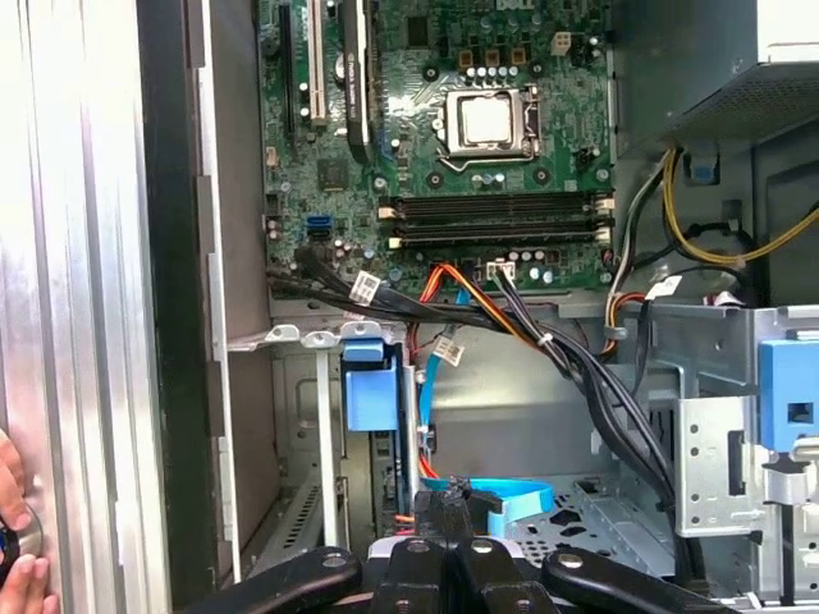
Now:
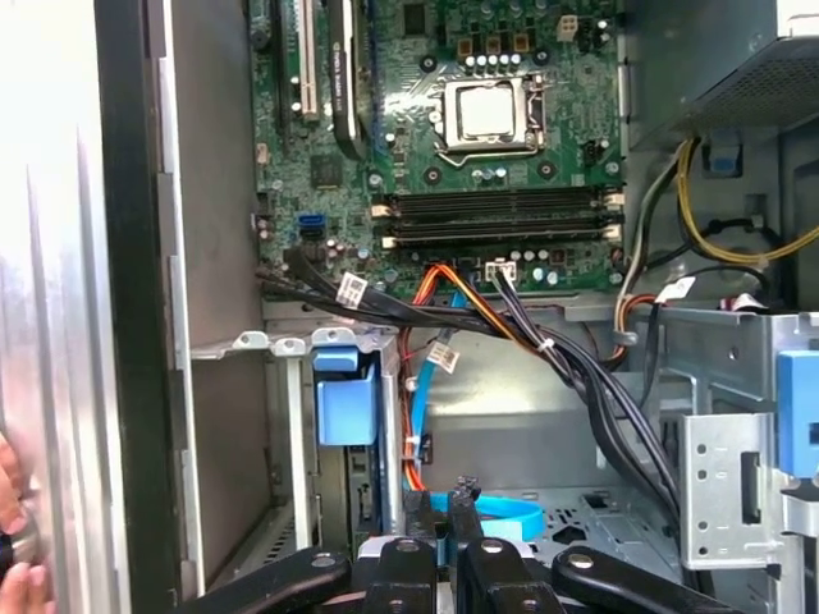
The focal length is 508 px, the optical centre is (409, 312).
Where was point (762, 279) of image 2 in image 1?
[739, 278]
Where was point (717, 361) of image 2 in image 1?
[703, 352]
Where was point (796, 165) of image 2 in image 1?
[768, 174]
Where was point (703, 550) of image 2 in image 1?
[695, 519]
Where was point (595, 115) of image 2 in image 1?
[587, 125]
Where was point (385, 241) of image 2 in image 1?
[392, 241]
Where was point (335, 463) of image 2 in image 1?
[361, 448]
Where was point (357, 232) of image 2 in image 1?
[363, 232]
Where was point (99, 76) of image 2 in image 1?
[142, 84]
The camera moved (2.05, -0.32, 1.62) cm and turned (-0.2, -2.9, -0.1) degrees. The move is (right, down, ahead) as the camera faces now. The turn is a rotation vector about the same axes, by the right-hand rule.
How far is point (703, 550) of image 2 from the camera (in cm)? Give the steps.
In image 1: (695, 519)
Lens distortion: small
Corrected for the turn = (695, 519) rotated by (0.2, 2.9, 0.1) degrees = (729, 524)
Shift in x = 729 - 703 = 26 px
Pixels from centre = 729 - 409 = 320 px
Depth = (focal length · move right - pixels from centre · move ahead) / shift = (508 · 2.05 - 320 · 1.62) / 26 = (1041.4 - 518.4) / 26 = 523 / 26 = 20.1 cm
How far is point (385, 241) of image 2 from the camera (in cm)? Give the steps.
In image 1: (392, 241)
Lens distortion: small
Corrected for the turn = (392, 241) rotated by (0.2, 2.9, 0.1) degrees = (418, 239)
Shift in x = 418 - 385 = 33 px
Pixels from centre = 418 - 409 = 9 px
Depth = (focal length · move right - pixels from centre · move ahead) / shift = (508 · 2.05 - 9 · 1.62) / 33 = (1041.4 - 14.58) / 33 = 1026.82 / 33 = 31.1 cm
